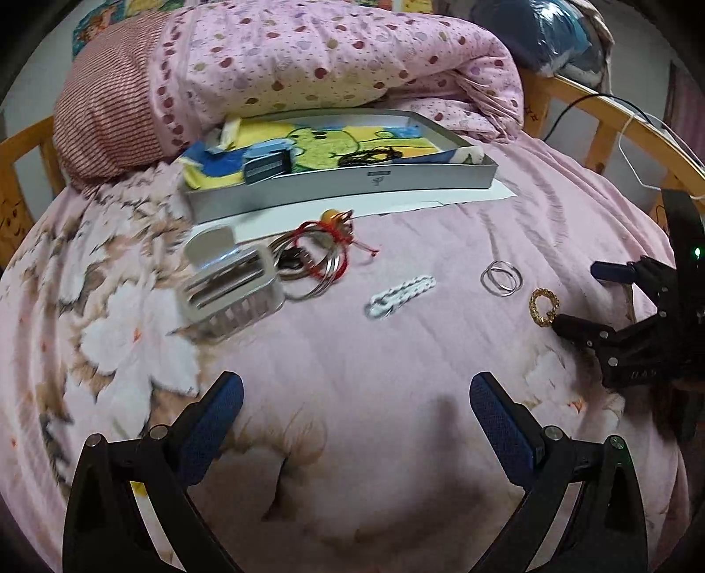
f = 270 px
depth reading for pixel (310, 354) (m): 0.139
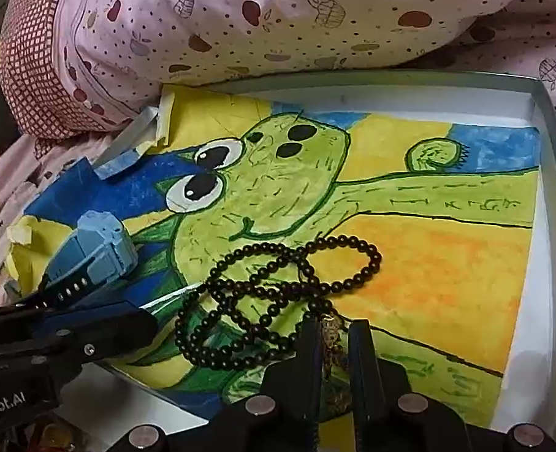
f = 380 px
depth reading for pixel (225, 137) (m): 0.323
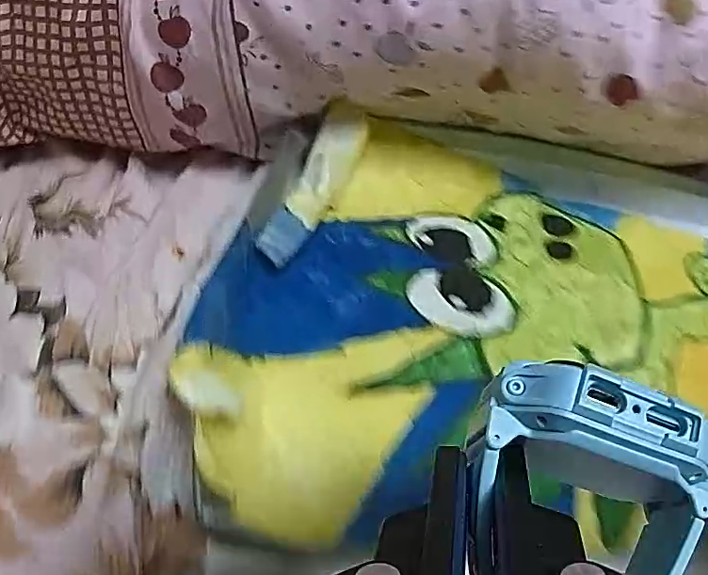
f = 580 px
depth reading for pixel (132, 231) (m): 0.316
